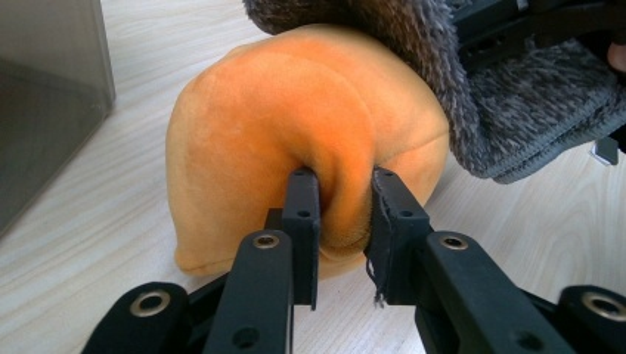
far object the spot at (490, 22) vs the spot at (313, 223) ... The spot at (490, 22).
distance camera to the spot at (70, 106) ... 180 mm.
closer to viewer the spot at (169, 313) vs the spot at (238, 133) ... The spot at (169, 313).
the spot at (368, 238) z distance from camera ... 97 mm.
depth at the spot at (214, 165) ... 99 mm.
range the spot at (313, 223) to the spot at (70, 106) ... 180 mm.
